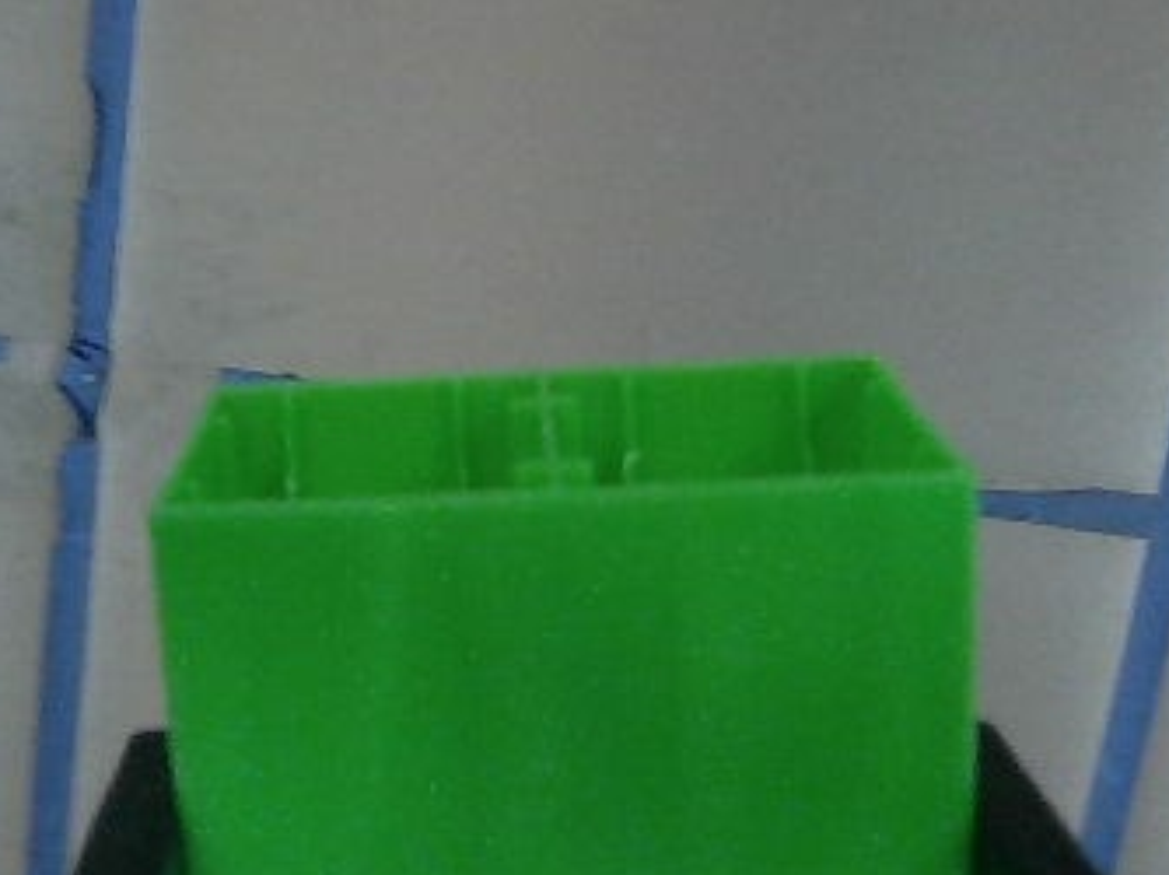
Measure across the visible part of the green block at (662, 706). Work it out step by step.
True size ≈ 6.2 cm
Opposite edges: (169, 706), (974, 706)
Size in pixels = 974 - 169 = 805 px
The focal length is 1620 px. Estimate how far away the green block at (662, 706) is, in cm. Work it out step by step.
Distance = focal length · true size / size in pixels = 1620 · 6.2 / 805 = 12.5 cm
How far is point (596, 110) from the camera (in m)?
0.336
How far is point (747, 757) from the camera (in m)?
0.125
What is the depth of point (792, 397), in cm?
14.9
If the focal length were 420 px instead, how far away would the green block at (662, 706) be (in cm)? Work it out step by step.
Distance = focal length · true size / size in pixels = 420 · 6.2 / 805 = 3.2 cm
